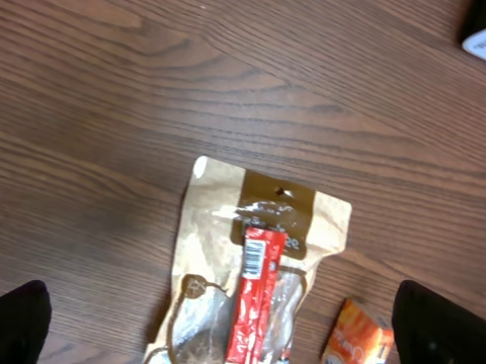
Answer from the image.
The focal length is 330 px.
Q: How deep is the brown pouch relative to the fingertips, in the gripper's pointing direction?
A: Something like 0.173 meters.
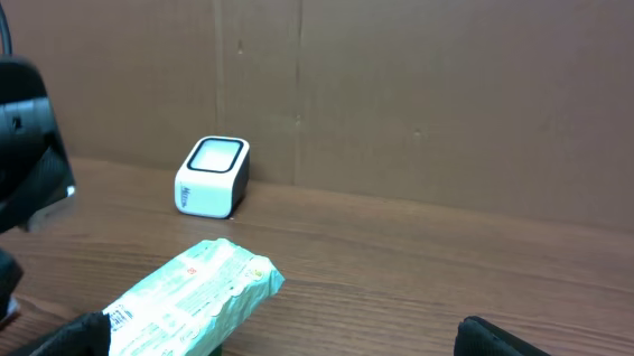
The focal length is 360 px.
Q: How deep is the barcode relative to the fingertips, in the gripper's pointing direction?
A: Something like 0.082 meters.
